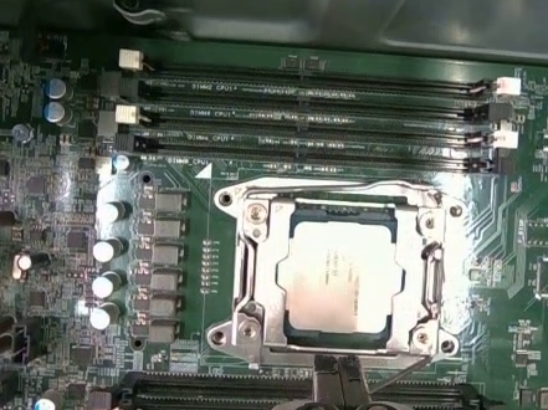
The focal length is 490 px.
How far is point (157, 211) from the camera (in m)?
0.195
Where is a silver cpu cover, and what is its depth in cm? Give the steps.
Location: (342, 257)
Edge pixels: (235, 270), (441, 277)
Size in the image = √((441 − 235)² + (277 − 270)²) = 206 px
Actual size ≈ 8.2 cm
Depth = focal length × actual size / size in the image = 490 × 8.2 / 206 = 19.5 cm
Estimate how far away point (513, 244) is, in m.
0.205
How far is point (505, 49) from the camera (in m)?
0.193
